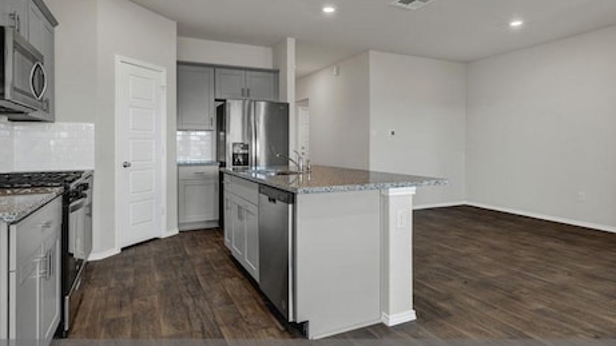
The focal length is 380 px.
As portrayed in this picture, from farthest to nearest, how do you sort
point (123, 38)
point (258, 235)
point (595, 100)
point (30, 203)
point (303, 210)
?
point (595, 100)
point (123, 38)
point (258, 235)
point (303, 210)
point (30, 203)

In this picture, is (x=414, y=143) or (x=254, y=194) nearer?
(x=254, y=194)

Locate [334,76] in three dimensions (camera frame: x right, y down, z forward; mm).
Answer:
(539, -1896, 7280)

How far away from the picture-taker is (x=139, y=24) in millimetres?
4301

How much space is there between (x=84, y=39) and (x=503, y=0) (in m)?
4.35

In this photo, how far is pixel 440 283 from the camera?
122 inches

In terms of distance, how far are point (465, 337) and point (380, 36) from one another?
4.27 meters

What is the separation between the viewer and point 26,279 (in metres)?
1.60

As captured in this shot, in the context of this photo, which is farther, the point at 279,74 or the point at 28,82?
the point at 279,74

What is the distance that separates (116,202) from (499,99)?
5.95 m

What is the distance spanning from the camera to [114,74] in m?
4.00

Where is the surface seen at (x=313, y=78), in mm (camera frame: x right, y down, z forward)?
(134, -2085, 8147)

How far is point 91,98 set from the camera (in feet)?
12.7

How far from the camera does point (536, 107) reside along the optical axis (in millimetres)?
5630

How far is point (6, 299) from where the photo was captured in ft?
4.74

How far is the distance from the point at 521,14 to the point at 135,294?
491 centimetres

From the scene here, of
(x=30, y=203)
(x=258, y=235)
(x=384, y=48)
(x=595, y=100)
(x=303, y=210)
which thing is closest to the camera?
(x=30, y=203)

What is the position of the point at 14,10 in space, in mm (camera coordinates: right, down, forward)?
(-1883, -1054, 2494)

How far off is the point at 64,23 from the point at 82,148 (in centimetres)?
125

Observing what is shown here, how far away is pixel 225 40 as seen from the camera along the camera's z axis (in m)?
5.64

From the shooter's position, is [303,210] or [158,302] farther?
[158,302]

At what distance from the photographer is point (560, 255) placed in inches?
150

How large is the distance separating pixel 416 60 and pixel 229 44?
127 inches
